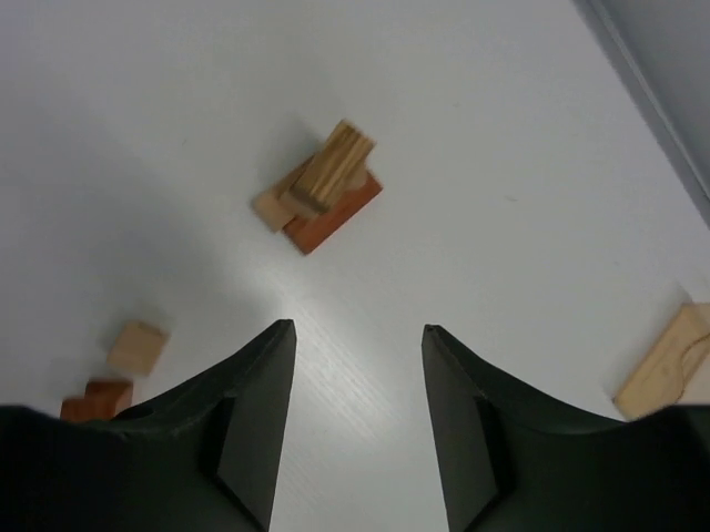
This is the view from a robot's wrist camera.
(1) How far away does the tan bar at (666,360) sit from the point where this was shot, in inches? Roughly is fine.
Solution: about 19 in
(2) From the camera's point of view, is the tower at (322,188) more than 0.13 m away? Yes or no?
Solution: yes
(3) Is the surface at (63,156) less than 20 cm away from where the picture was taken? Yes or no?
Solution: no
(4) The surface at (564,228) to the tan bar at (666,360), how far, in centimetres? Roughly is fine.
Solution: about 20 cm
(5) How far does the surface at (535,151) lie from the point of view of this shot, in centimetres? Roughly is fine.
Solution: about 44 cm
